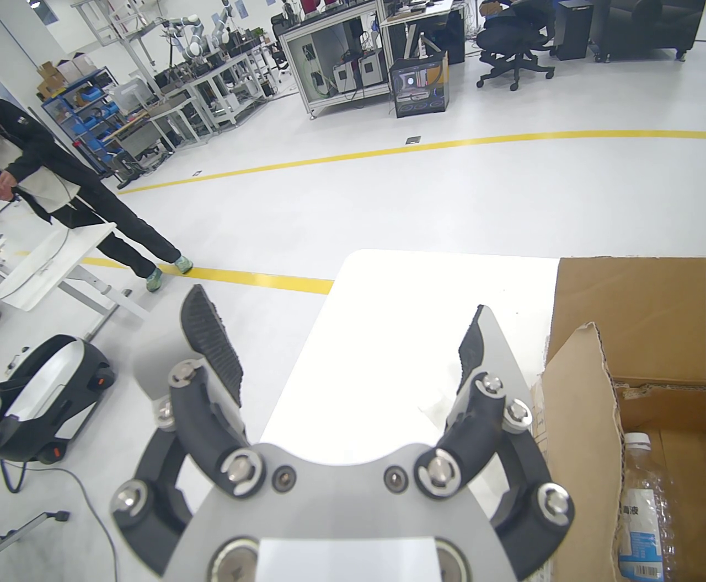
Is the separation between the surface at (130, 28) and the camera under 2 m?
no
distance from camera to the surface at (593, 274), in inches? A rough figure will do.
around 9 in
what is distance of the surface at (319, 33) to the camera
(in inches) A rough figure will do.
around 104 in
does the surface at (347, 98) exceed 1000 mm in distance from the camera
yes
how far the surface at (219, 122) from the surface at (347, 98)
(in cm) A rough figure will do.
around 234 cm
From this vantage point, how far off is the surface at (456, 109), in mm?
around 2297 mm
